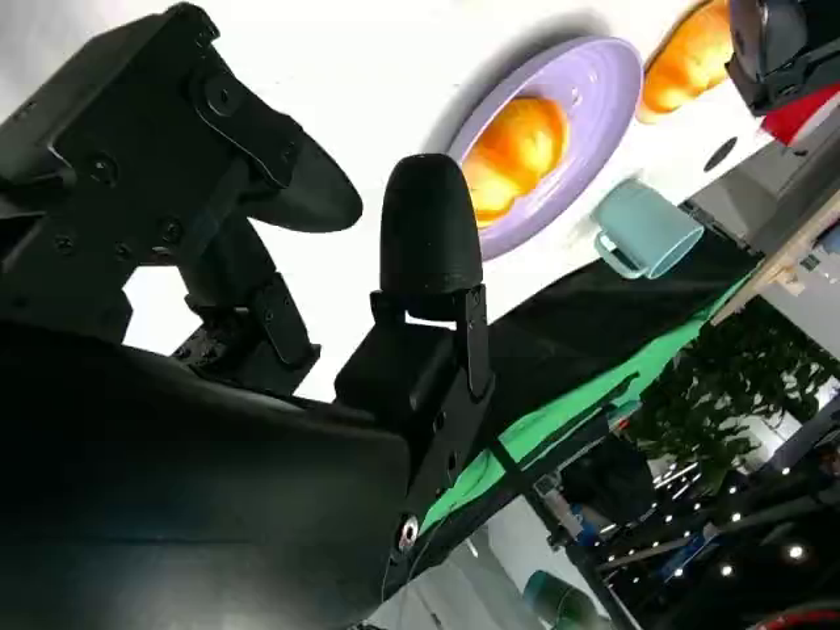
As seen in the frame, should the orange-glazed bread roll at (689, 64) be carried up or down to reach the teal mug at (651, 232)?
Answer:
down
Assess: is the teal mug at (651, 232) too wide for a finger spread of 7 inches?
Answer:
no
